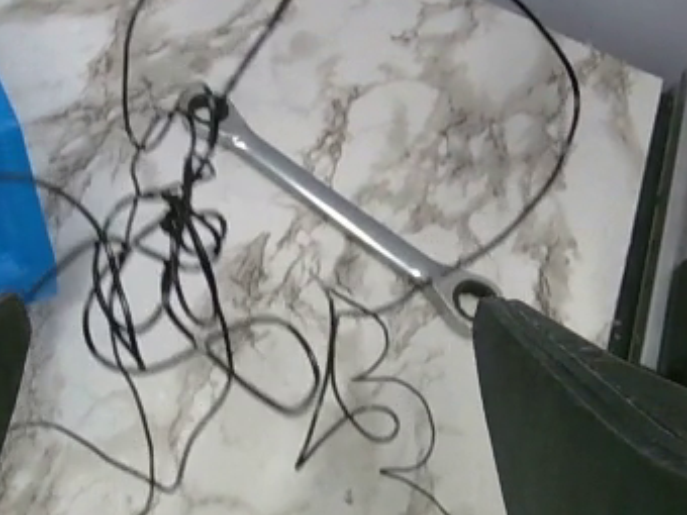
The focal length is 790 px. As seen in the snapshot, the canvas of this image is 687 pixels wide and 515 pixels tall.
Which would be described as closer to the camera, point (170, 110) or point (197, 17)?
point (170, 110)

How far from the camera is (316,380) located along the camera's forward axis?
16.45 inches

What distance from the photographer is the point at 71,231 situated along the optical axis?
1.404ft

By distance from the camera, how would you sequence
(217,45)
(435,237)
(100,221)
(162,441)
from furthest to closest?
1. (217,45)
2. (435,237)
3. (100,221)
4. (162,441)

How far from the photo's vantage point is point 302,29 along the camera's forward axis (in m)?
0.560

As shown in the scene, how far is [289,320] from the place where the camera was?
433mm

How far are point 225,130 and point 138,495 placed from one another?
0.731ft

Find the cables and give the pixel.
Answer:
(178, 233)

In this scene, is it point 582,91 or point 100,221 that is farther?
point 582,91

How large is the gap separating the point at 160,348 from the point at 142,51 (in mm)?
216

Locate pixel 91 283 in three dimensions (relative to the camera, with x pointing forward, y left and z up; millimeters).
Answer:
(414, 134, -14)

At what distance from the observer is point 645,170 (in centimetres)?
57.0

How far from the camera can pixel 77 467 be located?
36.4 cm

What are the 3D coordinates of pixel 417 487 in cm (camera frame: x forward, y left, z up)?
(40.1, -3.6, -11.4)

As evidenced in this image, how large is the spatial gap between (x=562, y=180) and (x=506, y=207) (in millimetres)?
53

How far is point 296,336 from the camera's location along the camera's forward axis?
1.407 ft

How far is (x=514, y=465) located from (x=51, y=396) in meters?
0.302

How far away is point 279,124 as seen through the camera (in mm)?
507
